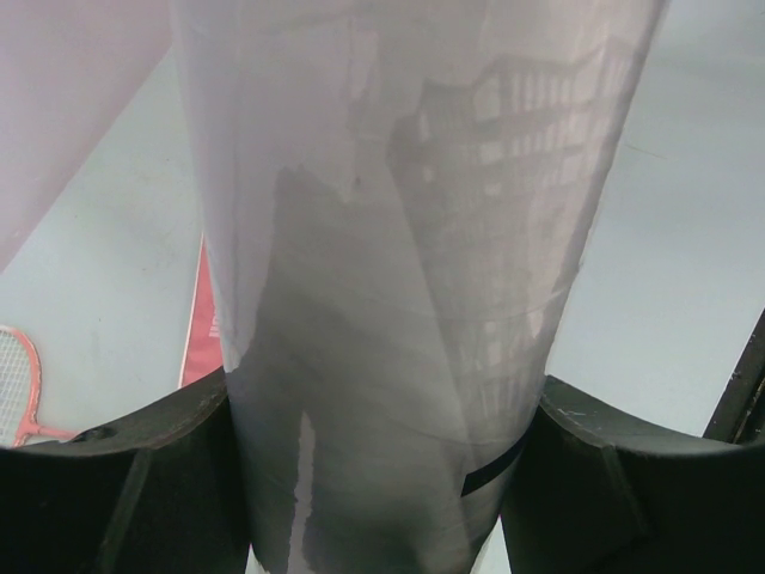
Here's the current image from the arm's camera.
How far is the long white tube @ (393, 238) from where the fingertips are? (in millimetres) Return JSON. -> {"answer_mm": 95}
